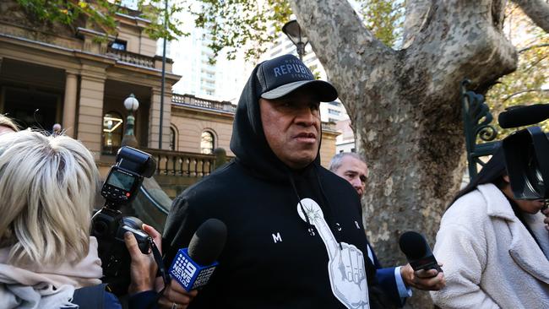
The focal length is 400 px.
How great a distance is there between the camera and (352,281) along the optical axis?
1860 millimetres

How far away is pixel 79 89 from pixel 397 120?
2023 centimetres

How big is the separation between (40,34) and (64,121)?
14.3ft

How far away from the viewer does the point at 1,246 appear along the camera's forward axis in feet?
4.29

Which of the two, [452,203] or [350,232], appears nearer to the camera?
[350,232]

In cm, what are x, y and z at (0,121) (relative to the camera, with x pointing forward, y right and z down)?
(252, -174, -21)

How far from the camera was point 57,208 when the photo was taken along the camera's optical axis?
1.33 m

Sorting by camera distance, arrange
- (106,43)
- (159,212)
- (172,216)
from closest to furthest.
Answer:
(172,216)
(159,212)
(106,43)

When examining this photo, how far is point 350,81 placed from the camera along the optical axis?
431 centimetres

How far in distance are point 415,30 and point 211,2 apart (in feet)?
25.9

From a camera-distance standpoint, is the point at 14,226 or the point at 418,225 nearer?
the point at 14,226

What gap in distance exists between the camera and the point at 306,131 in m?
1.98

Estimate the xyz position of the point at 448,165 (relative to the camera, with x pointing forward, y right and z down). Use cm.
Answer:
(404, 177, 12)

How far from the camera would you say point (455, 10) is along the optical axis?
3.95m

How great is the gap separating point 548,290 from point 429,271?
99 cm

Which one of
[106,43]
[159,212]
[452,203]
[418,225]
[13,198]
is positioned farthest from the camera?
[106,43]

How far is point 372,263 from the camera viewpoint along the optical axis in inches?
91.0

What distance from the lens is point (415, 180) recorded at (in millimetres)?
3838

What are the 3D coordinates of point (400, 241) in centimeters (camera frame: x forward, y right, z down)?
(191, 61, 42)

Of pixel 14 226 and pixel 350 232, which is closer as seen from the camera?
pixel 14 226

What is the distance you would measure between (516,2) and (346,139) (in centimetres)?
5708

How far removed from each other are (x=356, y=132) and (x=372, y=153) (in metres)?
0.36

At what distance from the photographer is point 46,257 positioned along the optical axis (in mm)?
1273
